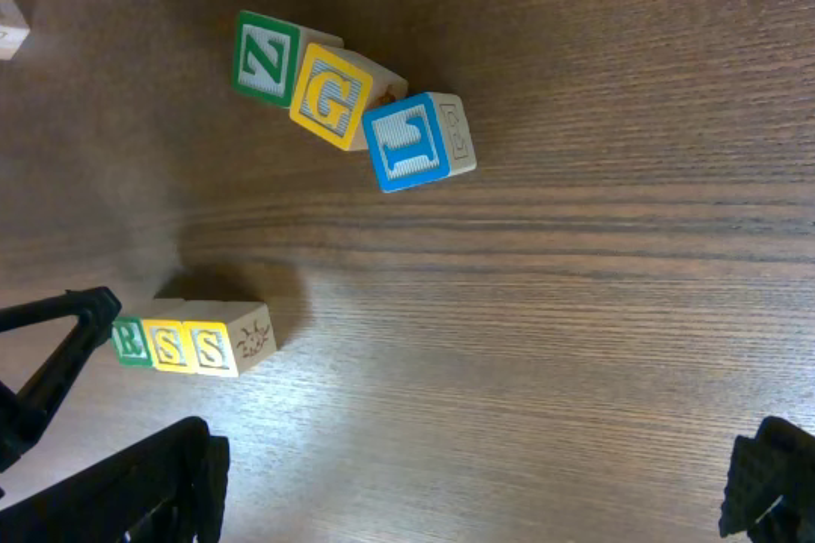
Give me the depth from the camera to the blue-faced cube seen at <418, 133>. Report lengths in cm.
The depth is 17.6 centimetres.
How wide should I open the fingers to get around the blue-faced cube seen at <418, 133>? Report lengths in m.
Maybe 0.040 metres.
